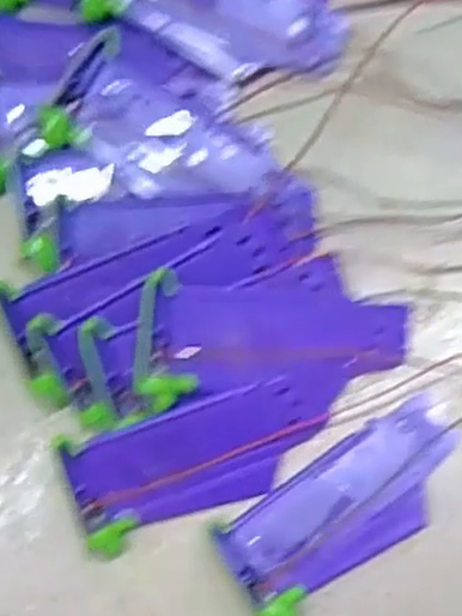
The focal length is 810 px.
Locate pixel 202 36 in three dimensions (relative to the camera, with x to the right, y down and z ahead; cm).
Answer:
(-0.9, -9.5, 29.8)

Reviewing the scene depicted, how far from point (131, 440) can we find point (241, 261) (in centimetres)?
6.9

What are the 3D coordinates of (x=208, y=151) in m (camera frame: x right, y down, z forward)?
(-0.007, -0.053, 0.288)

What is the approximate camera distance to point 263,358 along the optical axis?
0.267 metres

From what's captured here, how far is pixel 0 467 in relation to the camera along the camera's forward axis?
277mm

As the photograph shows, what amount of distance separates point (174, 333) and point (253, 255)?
39mm

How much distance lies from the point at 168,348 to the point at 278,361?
1.44 inches

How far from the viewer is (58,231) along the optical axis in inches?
10.97

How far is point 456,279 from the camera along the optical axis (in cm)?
28.4

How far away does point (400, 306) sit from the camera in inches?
10.88

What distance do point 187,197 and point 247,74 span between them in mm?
50

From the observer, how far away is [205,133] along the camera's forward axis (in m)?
0.289

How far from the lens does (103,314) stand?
26.6 cm

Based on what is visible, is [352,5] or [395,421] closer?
[395,421]

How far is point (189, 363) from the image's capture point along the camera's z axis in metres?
0.264

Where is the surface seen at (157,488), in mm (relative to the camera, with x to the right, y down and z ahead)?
(-24, 60, 267)

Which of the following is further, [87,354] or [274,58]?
[274,58]

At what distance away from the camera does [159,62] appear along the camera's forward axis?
0.967ft

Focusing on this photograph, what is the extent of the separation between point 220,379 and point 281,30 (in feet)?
0.412
